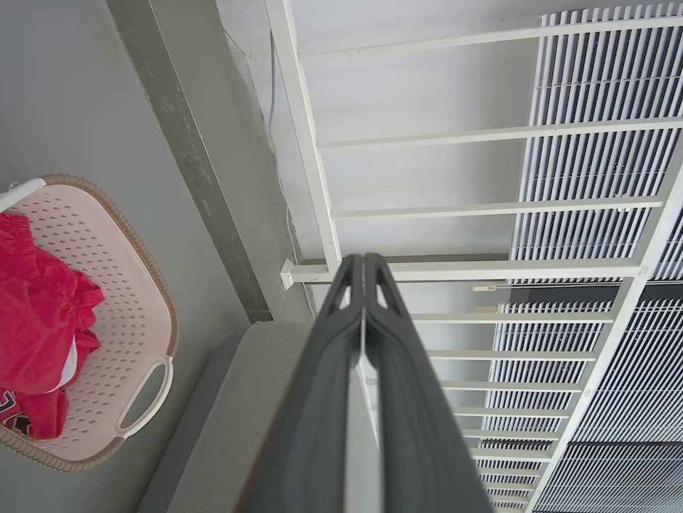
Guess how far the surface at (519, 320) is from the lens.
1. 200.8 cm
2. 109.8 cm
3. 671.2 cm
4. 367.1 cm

2

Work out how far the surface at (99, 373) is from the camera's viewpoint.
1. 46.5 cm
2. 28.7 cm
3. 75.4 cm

1

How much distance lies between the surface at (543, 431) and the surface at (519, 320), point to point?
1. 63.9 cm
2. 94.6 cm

1

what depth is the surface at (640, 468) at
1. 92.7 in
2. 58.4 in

2

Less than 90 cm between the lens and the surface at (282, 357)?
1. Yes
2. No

1

